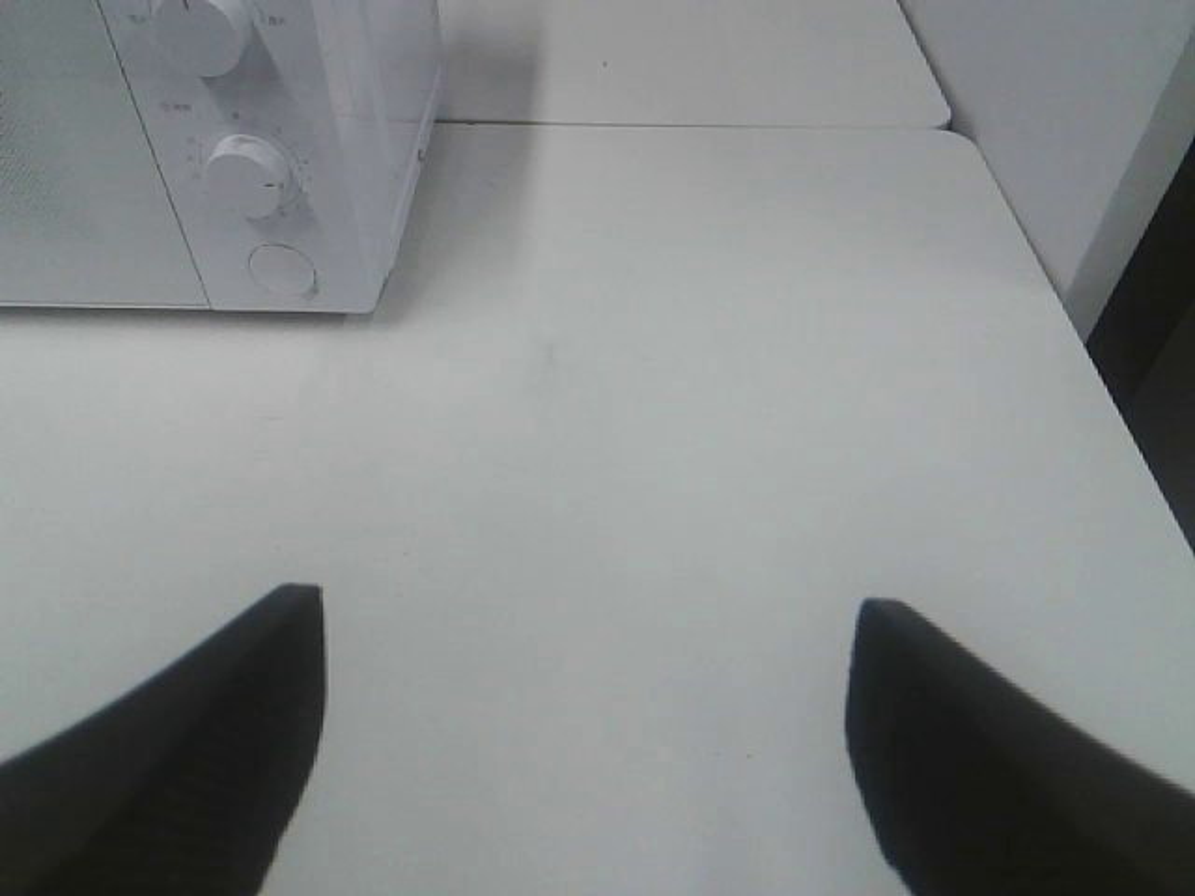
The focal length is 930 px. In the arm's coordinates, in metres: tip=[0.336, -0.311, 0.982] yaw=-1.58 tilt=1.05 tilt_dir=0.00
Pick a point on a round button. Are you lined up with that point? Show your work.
Round button: pixel (281, 269)
Spot straight below the gripper: below the image
Gap right in the image ≈ -0.162 m
Gap up in the image ≈ 0.325 m
Image right, in the arm's axes = (cos(yaw), sin(yaw)) = (cos(-1.58), sin(-1.58)) = (-0.009, -1.000)
Image up, in the arm's axes = (-sin(yaw), cos(yaw)) = (1.000, -0.009)
Move = gap right × image right + gap up × image up = -0.162 × (-0.009, -1.000) + 0.325 × (1.000, -0.009) = (0.326, 0.159) m
Target = tip + move = (0.336, -0.311) + (0.326, 0.159) = (0.662, -0.152) m
Distance to move = √(0.326² + 0.159²) = 0.363 m
Lined up (within 0.02 m)? 0.363 ≥ 0.02, so no
